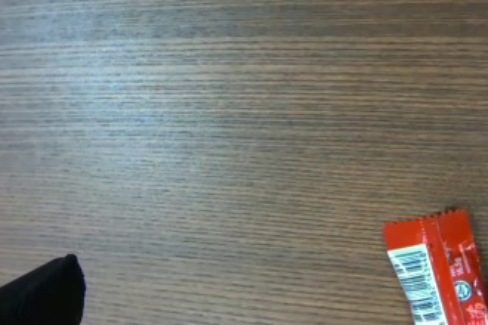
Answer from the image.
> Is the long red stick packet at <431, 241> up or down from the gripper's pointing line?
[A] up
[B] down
B
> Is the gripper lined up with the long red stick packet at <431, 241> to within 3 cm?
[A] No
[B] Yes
A
